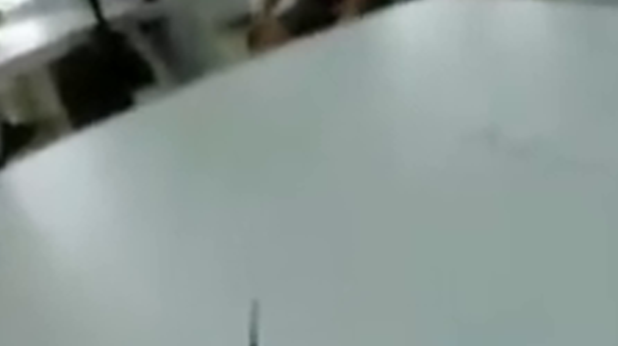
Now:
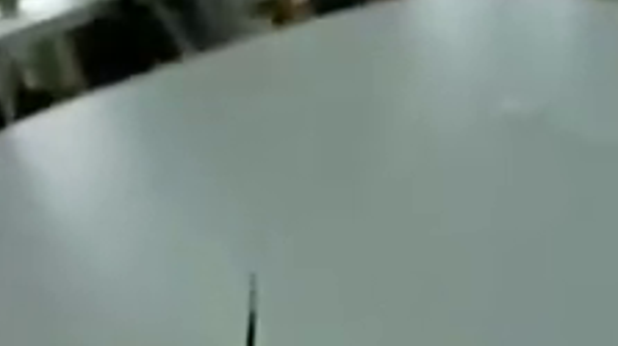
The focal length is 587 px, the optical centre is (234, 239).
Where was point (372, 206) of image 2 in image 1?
[345, 225]
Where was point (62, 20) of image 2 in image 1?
[40, 53]
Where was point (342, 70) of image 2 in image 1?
[313, 94]
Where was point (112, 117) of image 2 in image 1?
[99, 153]
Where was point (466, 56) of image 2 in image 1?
[431, 73]
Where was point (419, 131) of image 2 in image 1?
[387, 151]
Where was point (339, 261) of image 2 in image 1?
[317, 278]
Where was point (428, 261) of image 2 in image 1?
[396, 273]
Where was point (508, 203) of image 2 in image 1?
[468, 214]
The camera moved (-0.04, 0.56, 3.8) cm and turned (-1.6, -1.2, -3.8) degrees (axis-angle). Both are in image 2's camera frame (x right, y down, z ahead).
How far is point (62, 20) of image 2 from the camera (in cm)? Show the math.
Match in image 1: (40, 53)
Lens distortion: too large to triangulate
Depth by eye ≈ 182.9 cm
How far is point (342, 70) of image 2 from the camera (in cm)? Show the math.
Match in image 1: (313, 94)
Lens distortion: too large to triangulate
Depth by eye ≈ 60.1 cm
